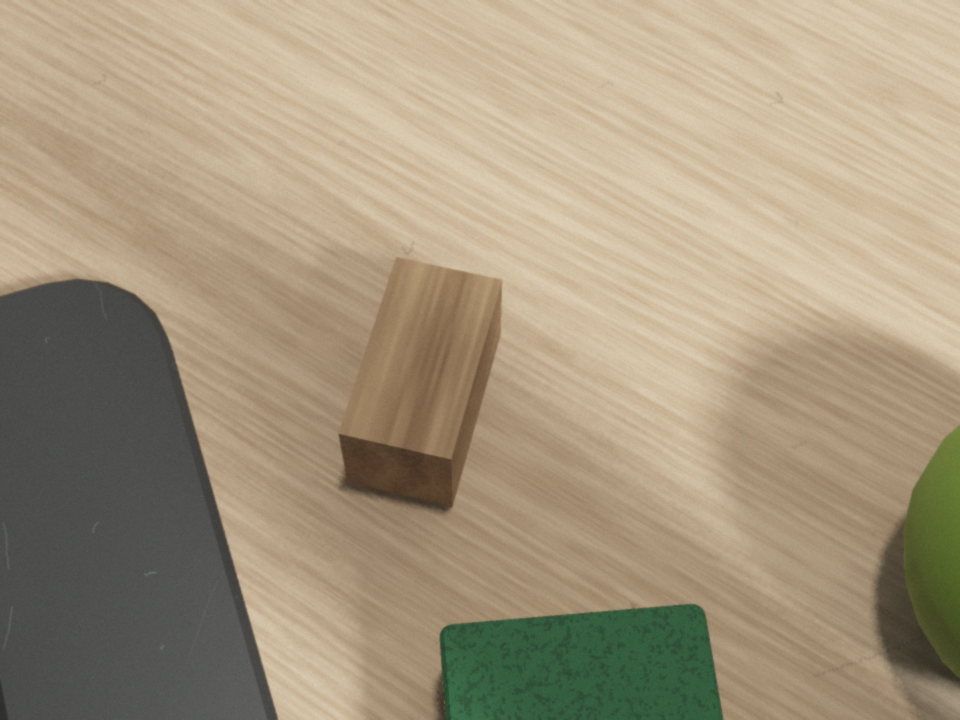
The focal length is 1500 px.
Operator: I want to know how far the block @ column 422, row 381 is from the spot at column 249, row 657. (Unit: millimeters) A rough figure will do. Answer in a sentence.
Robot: A straight line from the block @ column 422, row 381 to the spot at column 249, row 657 would be 72mm long.
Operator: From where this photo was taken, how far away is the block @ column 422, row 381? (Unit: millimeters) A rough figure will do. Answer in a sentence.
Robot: The block @ column 422, row 381 has a depth from the camera of 342mm.
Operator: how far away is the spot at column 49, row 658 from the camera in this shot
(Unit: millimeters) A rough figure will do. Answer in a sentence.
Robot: The camera is separated from the spot at column 49, row 658 by 328mm.
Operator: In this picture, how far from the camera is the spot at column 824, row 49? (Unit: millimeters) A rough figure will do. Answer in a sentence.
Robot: In this image, the depth of the spot at column 824, row 49 is roughly 424mm.
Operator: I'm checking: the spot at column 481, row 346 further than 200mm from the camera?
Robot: Yep
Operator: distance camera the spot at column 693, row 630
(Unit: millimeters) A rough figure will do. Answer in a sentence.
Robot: Measured from the camera, the spot at column 693, row 630 is 313mm away.
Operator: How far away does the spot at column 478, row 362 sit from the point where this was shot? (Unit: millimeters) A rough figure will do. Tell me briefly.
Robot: The depth of the spot at column 478, row 362 is 345mm.
